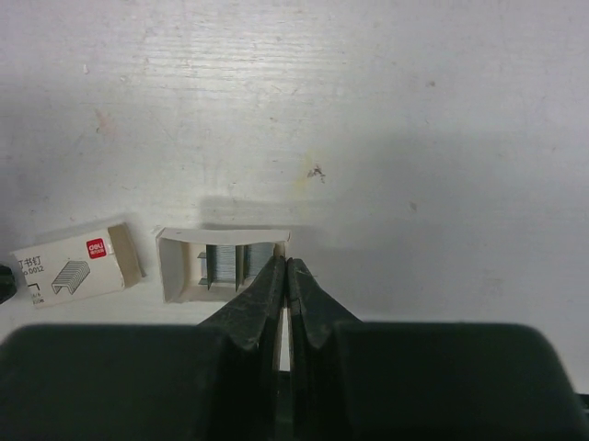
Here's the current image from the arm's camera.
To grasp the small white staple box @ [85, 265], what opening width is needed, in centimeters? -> 2.9cm
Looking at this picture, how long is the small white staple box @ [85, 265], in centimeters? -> 5.1cm
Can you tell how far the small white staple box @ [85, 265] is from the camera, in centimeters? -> 16.5cm
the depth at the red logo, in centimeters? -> 16.3cm
